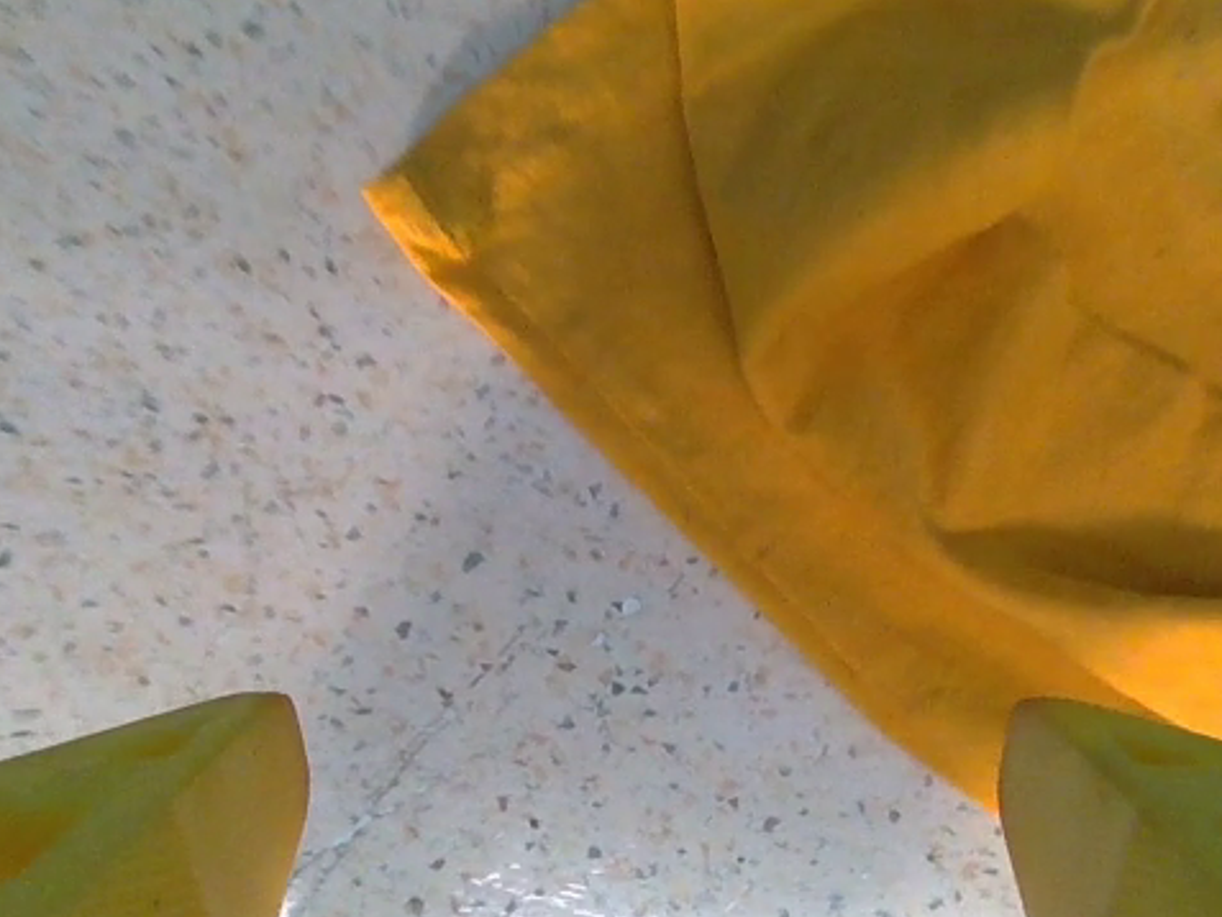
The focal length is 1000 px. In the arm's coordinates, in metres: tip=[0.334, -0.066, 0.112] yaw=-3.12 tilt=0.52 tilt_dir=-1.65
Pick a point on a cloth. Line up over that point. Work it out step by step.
Cloth: pixel (969, 219)
Going straight down, the gripper lands at: (623, 586)
Offset right in the image ~ 0.068 m
Offset up in the image ~ 0.072 m
Image right, in the arm's axes = (cos(yaw), sin(yaw)) = (cos(-3.12), sin(-3.12)) = (-1.000, -0.022)
Image up, in the arm's axes = (-sin(yaw), cos(yaw)) = (0.022, -1.000)
Move = offset right * image right + offset up * image up = 0.068 * (-1.000, -0.022) + 0.072 * (0.022, -1.000) = (-0.066, -0.073) m
New position = tip + move = (0.334, -0.066) + (-0.066, -0.073) = (0.268, -0.139) m
Length of the move = sqrt((-0.066)**2 + (-0.073)**2) = 0.098 m
Lined up before moving (within 0.02 m)? 0.098 >= 0.02, so no
